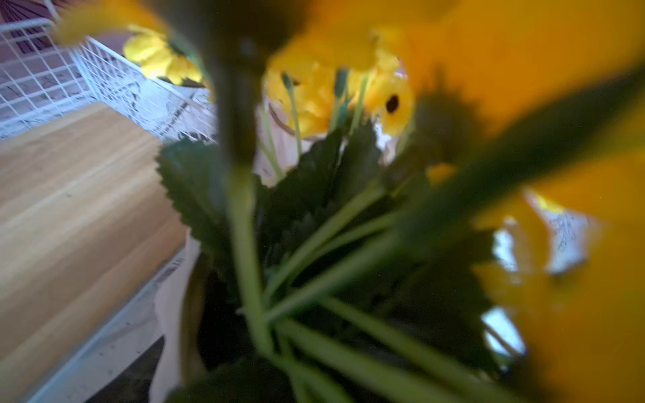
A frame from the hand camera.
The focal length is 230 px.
- camera range to pixel column 147, row 243: 16.8 centimeters.
- Euclidean distance pixel column 67, row 104 to pixel column 147, row 243: 21.1 centimeters.
- pixel column 159, row 139 distance from lens: 23.3 centimeters.
- direct distance pixel column 58, row 192–pixel column 130, row 306: 10.9 centimeters.
- sensor-to-pixel column 132, row 194 distance: 18.7 centimeters.
- pixel column 130, row 306 distance to camera: 15.2 centimeters.
- estimated depth of pixel column 67, row 104: 24.8 centimeters.
